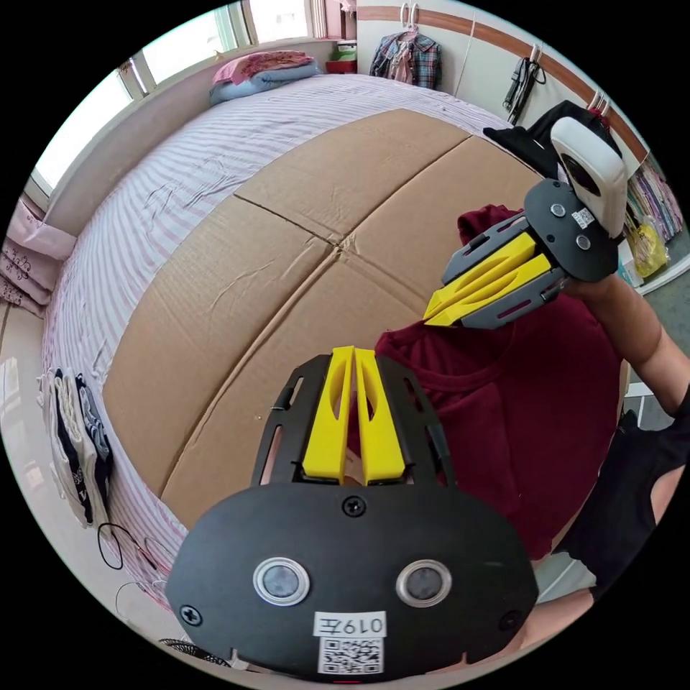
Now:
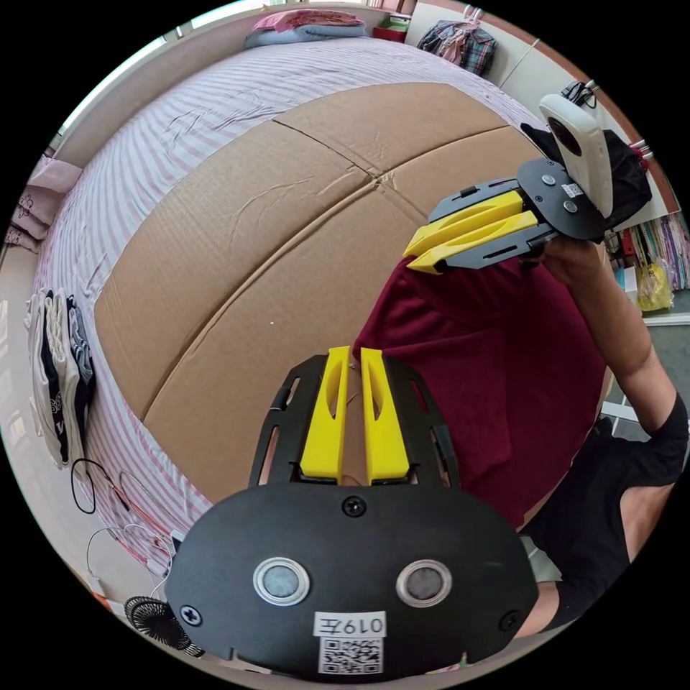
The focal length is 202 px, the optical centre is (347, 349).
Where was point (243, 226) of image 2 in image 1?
[217, 322]
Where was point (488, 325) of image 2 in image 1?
[477, 383]
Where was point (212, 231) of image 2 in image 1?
[192, 328]
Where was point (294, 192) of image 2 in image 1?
[258, 280]
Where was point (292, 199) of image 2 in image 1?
[257, 288]
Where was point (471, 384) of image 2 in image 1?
[465, 447]
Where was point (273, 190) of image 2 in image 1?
[239, 279]
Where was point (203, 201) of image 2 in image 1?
[180, 295]
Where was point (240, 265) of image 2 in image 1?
[220, 363]
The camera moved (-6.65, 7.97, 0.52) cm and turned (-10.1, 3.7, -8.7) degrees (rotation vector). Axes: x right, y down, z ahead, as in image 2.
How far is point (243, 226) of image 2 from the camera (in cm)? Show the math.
In image 1: (217, 322)
Lens distortion: too large to triangulate
Depth ≈ 31.1 cm
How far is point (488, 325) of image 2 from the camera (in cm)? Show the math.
In image 1: (477, 383)
Lens distortion: too large to triangulate
Depth ≈ 32.8 cm
